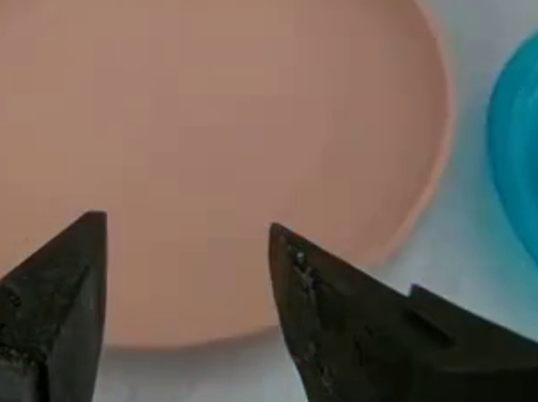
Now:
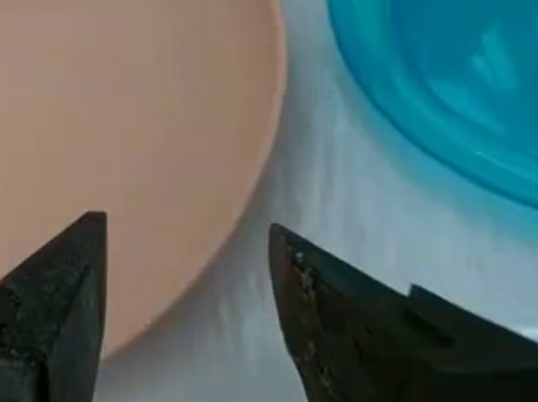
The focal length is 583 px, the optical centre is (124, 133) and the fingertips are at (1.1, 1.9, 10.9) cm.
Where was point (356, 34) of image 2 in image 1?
[507, 141]
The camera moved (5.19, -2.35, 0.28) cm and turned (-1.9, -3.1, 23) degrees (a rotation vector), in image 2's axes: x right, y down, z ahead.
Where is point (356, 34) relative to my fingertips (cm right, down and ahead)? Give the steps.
Same point in image 1: (507, 141)
Lens distortion: small
Corrected for the turn = (507, 141) rotated by (1.9, 3.1, -23) degrees = (522, -41)
Shift in x = 522 - 356 = 166 px
Pixels from centre = 522 - 124 = 398 px
Depth = (focal length · move right - pixels from centre · move ahead) / shift = (583 · 5.19 - 398 · 0.28) / 166 = (3025.77 - 111.44) / 166 = 2914.33 / 166 = 17.6 cm
Right of the camera = (x - centre x) · depth / focal length = (356 - 124) · 17.6 / 583 = 7.0 cm
Down from the camera = (y - centre y) · depth / focal length = (34 - 133) · 17.6 / 583 = -3.0 cm
Offset = (right, down, depth) - fingertips = (7.0, -3.0, 17.6) - (1.1, 1.9, 10.9) = (5.9, -4.9, 6.7) cm
Between the fingers? no
